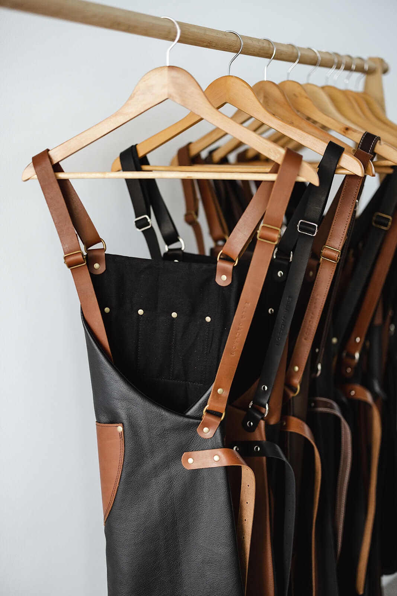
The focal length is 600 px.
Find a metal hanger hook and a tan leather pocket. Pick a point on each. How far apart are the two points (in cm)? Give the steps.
Metal hanger hook: at (173, 41), depth ≈ 93.0 cm
Tan leather pocket: at (110, 461), depth ≈ 92.0 cm
Gap across the image ≈ 65.7 cm
Depth gap = 93.0 - 92.0 = 1.0 cm
Straight-line distance = √(gap across the image² + depth gap²) = √(65.7² + 1.0²) = 65.7 cm
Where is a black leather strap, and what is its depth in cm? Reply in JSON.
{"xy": [293, 278], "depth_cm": 95.0}
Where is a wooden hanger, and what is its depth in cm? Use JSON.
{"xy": [181, 96], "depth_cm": 88.1}
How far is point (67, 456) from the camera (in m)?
1.256
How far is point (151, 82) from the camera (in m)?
0.882
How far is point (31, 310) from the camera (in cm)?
117.3
